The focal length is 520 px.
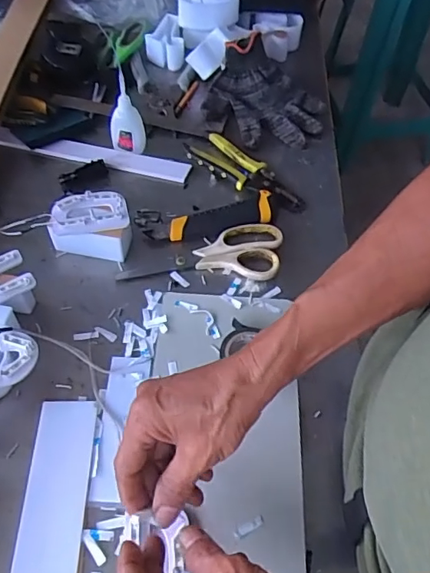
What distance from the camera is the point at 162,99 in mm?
747

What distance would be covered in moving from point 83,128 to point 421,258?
0.518 meters

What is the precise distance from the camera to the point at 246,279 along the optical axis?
1.866ft

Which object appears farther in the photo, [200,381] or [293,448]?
[293,448]

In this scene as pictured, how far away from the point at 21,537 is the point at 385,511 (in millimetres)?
292

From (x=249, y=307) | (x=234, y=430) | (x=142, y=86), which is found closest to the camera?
(x=234, y=430)

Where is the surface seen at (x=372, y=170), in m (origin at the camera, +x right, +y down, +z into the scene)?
(0.527, -0.391, 1.734)

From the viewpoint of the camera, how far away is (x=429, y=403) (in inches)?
10.64

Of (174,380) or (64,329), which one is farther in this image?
(64,329)

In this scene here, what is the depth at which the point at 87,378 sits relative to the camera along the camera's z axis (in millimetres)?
501

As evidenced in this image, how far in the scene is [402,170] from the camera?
1763mm

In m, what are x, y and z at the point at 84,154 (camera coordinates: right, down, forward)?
(-0.172, -0.174, 0.674)

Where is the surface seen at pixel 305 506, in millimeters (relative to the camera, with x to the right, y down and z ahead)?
(79, 191, 462)

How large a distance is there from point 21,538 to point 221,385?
222mm

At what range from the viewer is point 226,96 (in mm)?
743

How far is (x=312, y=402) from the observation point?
0.489 metres

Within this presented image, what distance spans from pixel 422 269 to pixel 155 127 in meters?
0.467

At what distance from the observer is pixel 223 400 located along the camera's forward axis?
0.346 m

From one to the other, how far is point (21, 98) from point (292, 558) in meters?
0.646

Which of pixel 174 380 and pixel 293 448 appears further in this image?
pixel 293 448

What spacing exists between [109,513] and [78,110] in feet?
1.719

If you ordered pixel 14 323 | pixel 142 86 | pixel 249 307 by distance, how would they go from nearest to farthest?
pixel 14 323
pixel 249 307
pixel 142 86

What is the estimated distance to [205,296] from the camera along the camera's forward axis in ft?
1.821
